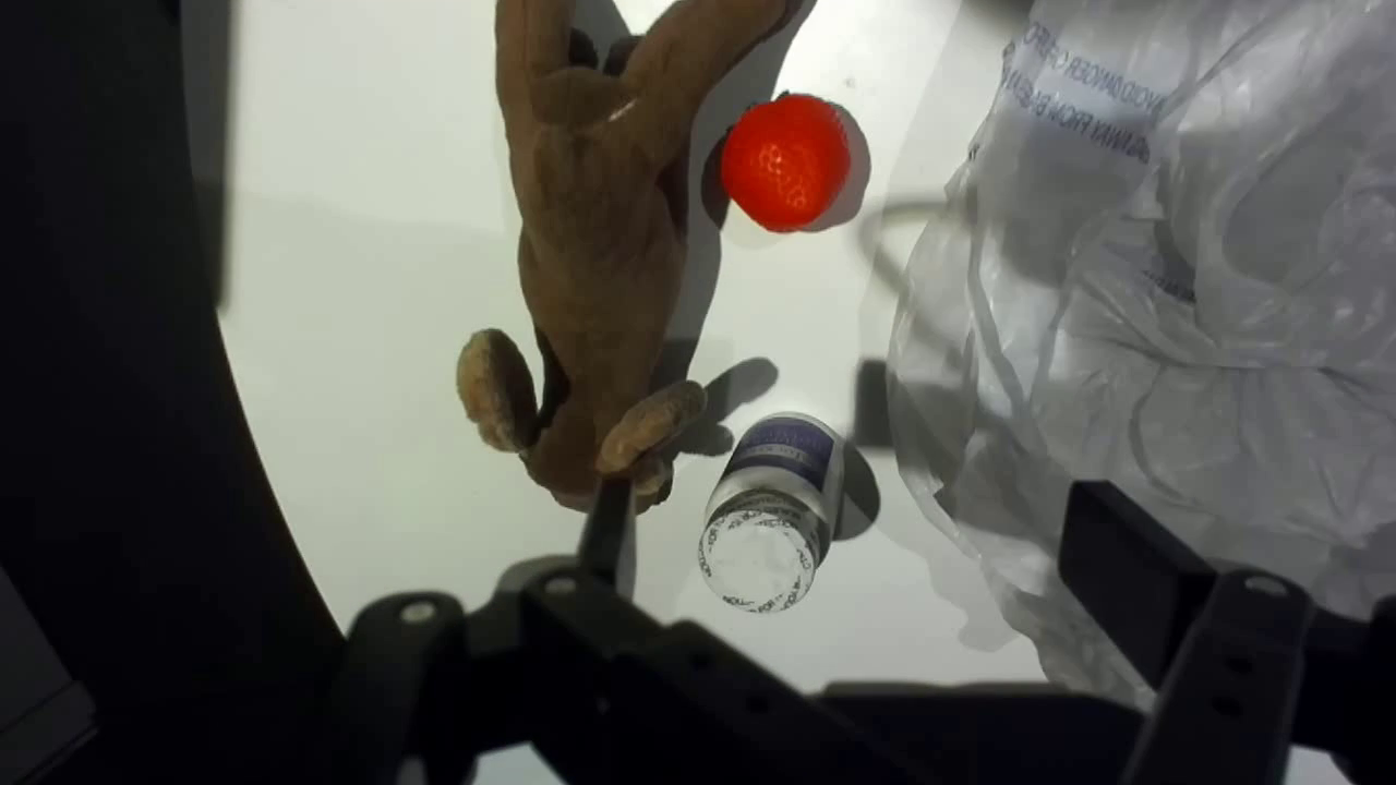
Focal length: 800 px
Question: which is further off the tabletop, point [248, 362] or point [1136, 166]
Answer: point [1136, 166]

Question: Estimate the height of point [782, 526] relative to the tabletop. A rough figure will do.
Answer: 8 cm

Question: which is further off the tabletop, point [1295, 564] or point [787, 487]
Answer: point [787, 487]

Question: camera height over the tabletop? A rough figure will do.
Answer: 31 cm

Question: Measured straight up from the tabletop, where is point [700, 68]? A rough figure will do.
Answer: 6 cm

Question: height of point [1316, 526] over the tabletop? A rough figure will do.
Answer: 2 cm

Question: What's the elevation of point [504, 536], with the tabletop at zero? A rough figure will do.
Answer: 0 cm

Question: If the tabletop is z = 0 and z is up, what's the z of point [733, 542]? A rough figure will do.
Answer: 8 cm

